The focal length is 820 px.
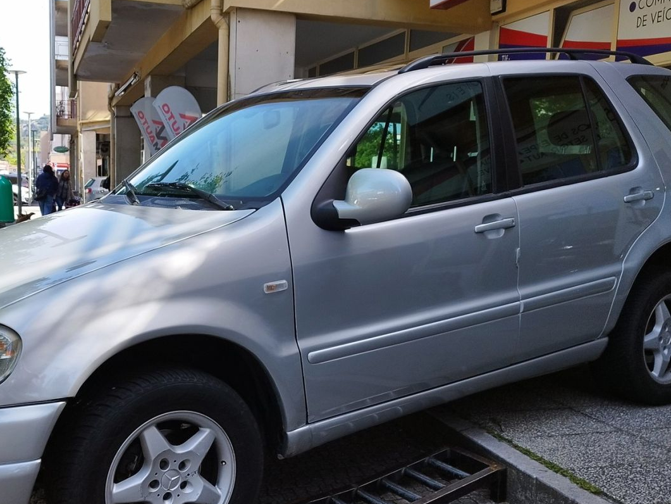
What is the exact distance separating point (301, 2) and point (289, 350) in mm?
8772

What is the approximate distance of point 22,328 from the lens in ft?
8.65

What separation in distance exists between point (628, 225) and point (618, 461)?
1.25 metres

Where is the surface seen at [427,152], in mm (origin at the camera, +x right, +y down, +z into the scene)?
(404, -438, 3743)

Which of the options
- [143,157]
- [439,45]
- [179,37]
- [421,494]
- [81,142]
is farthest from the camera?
[81,142]

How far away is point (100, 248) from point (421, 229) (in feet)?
4.41

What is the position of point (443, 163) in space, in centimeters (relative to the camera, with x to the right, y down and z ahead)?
(48, -40, 378)

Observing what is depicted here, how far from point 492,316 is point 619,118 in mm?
1432

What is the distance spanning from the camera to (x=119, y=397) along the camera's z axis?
9.12ft

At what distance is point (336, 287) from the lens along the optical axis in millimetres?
3293

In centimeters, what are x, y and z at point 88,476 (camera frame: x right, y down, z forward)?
(-84, 76, 271)

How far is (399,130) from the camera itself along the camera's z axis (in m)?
3.66

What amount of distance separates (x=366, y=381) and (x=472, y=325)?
0.61 meters

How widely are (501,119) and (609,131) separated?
781mm

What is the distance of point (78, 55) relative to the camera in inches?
729

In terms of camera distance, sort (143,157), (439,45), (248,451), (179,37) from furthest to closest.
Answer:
(143,157), (179,37), (439,45), (248,451)

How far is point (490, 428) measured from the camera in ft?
14.0

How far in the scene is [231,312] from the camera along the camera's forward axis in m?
3.03

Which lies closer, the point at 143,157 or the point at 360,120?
the point at 360,120

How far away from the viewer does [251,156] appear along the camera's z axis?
3713 millimetres

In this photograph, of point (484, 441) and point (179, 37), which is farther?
point (179, 37)

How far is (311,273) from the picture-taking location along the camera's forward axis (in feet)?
10.6

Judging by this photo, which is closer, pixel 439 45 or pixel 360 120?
pixel 360 120
